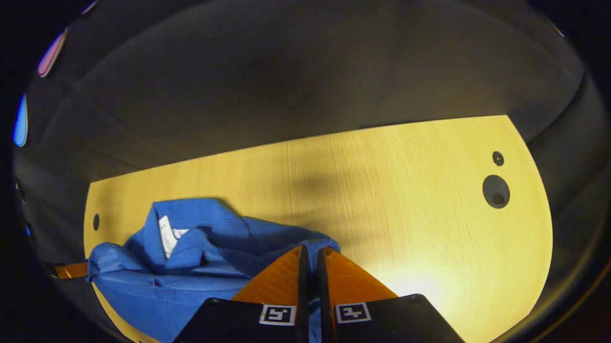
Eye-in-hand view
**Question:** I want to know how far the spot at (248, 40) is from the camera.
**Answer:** 5.2 inches.

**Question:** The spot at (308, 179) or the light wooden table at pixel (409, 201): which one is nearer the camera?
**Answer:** The light wooden table at pixel (409, 201).

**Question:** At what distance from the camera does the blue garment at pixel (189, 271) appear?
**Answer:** 8.5 inches.

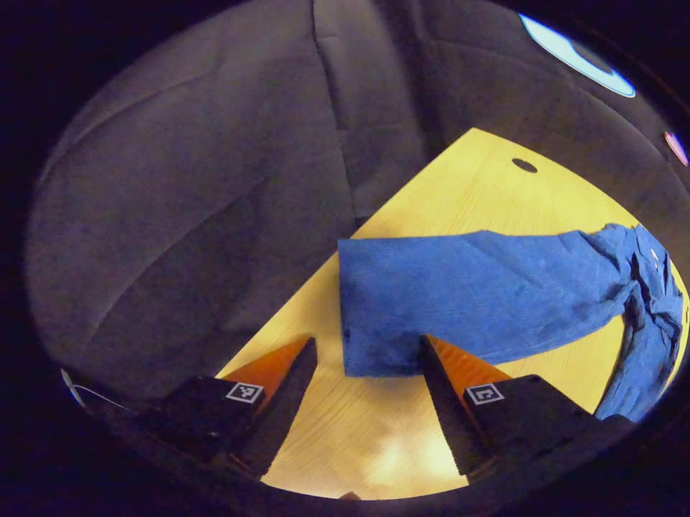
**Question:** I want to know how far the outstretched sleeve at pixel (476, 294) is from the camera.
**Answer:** 6.8 inches.

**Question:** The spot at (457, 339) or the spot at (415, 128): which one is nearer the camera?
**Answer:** The spot at (457, 339).

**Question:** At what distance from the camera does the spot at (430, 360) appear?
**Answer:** 4.7 inches.

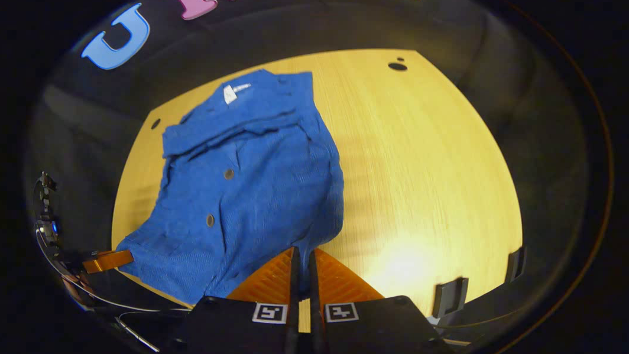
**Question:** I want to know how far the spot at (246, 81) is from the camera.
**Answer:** 18.6 inches.

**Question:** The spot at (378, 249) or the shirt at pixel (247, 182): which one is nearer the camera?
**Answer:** The spot at (378, 249).

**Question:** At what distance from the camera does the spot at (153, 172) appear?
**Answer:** 15.9 inches.

